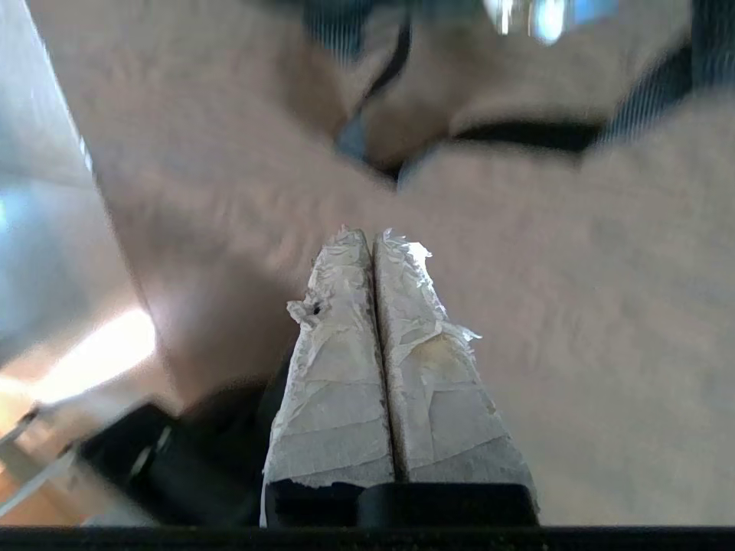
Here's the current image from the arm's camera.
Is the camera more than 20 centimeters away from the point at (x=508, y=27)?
Yes.
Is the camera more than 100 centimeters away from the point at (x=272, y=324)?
No.
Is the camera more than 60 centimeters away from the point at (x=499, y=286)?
No.
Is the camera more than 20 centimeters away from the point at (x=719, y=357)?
Yes.
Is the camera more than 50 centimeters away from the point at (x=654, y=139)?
No.
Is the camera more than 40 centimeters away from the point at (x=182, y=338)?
Yes.
